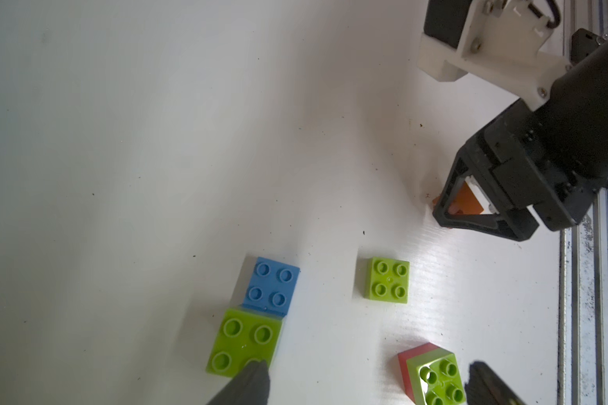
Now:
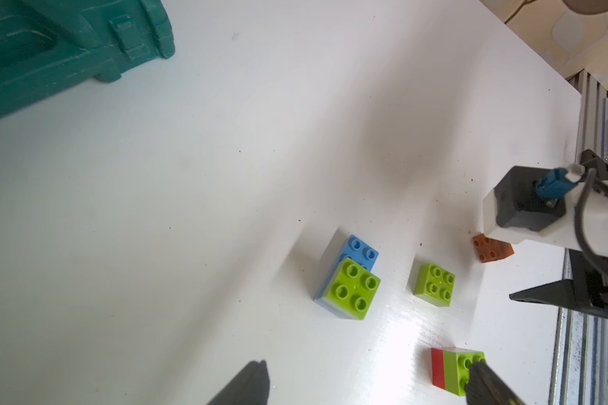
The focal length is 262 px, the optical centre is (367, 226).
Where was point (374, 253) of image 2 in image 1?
[291, 272]
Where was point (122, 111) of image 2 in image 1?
out of view
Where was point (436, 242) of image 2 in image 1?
[384, 223]
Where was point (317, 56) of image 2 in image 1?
[169, 25]
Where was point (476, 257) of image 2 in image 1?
[440, 223]
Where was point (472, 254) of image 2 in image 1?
[434, 222]
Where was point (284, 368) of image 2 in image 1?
out of view
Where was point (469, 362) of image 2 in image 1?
[434, 375]
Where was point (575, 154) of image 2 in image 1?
[563, 40]
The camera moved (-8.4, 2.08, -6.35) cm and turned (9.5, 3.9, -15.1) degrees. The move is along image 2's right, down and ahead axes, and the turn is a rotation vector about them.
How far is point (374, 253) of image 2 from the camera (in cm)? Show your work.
Match in image 1: (291, 272)
Lens distortion: small
Without the rotation = (291, 272) rotated by (-9.5, -3.9, 15.1) degrees = (252, 294)
Disparity in x = 252 − 374 = -122 px
Pixels from centre = 252 − 367 = -115 px
Depth = (focal length × move right − pixels from centre × move ahead) / disparity = (262 × (-8.4) − (-115) × (-6.35)) / (-122) = (-2200.8 − 730.25) / (-122) = -2931.05 / (-122) = 24.0 cm
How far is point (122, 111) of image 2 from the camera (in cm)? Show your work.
Match in image 1: out of view, so can't triangulate
Depth by eye ≈ 21.8 cm
